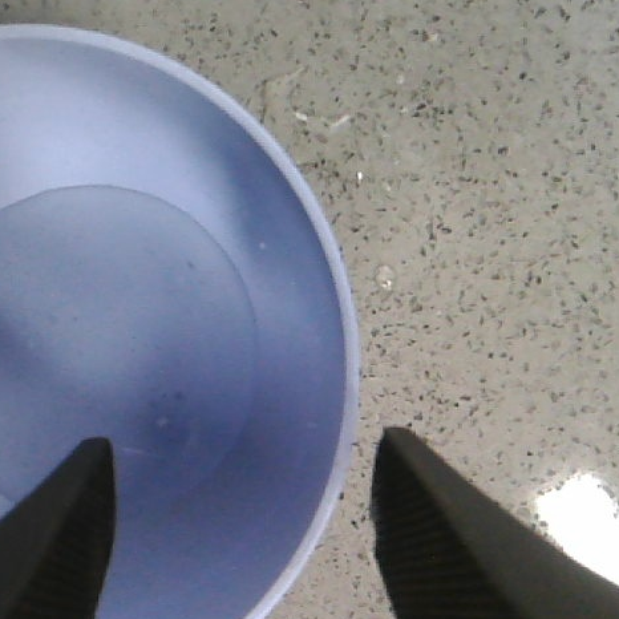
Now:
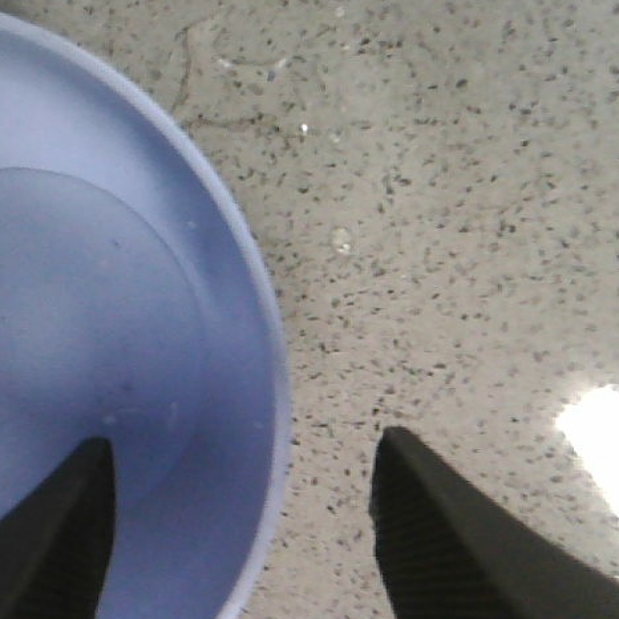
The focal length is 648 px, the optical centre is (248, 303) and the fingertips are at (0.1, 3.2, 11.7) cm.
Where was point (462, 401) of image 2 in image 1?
[483, 432]
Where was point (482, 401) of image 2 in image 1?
[501, 434]
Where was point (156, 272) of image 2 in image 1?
[221, 291]
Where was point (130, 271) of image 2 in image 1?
[198, 288]
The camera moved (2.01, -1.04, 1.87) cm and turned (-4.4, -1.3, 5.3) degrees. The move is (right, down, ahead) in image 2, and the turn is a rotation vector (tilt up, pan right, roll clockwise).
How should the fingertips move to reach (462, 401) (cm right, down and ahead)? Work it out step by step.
Match in image 1: (483, 432)
Lens distortion: small
Without the rotation = (483, 432) rotated by (4.4, 1.3, -5.3) degrees = (506, 359)
Disparity in x = 506 - 462 = 44 px
Pixels from centre = 506 - 248 = 258 px
Depth = (focal length × move right - pixels from centre × move ahead) / disparity = (648 × 2.01 - 258 × 1.87) / 44 = (1302.48 - 482.46) / 44 = 820.02 / 44 = 18.6 cm
Right of the camera = (x - centre x) × depth / focal length = (462 - 248) × 18.6 / 648 = 6.1 cm
Down from the camera = (y - centre y) × depth / focal length = (401 - 303) × 18.6 / 648 = 2.8 cm
Offset = (right, down, depth) - fingertips = (6.1, 2.8, 18.6) - (0.1, 3.2, 11.7) = (6.0, -0.4, 6.9) cm
Between the fingers? no
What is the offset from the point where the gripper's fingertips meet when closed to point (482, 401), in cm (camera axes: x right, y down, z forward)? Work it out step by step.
Match in image 1: (501, 434)
Lens distortion: small
Without the rotation = (501, 434) rotated by (4.4, 1.3, -5.3) degrees = (524, 360)
Disparity in x = 524 - 482 = 42 px
Pixels from centre = 524 - 248 = 276 px
Depth = (focal length × move right - pixels from centre × move ahead) / disparity = (648 × 2.01 - 276 × 1.87) / 42 = (1302.48 - 516.12) / 42 = 786.36 / 42 = 18.7 cm
Right of the camera = (x - centre x) × depth / focal length = (482 - 248) × 18.7 / 648 = 6.8 cm
Down from the camera = (y - centre y) × depth / focal length = (401 - 303) × 18.7 / 648 = 2.8 cm
Offset = (right, down, depth) - fingertips = (6.8, 2.8, 18.7) - (0.1, 3.2, 11.7) = (6.7, -0.4, 7.0) cm
Between the fingers? no
